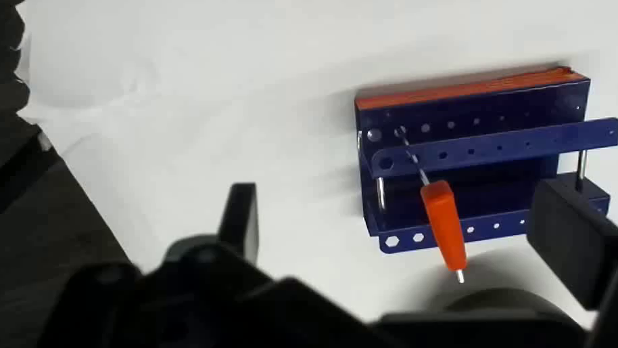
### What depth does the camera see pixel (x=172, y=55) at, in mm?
436 millimetres

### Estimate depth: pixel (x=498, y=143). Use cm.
40 centimetres

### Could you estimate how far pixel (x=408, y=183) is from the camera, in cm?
45 centimetres

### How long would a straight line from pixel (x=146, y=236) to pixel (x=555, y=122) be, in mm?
405 millimetres

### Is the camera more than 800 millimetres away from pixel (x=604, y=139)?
No

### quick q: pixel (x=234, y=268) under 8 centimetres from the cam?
No

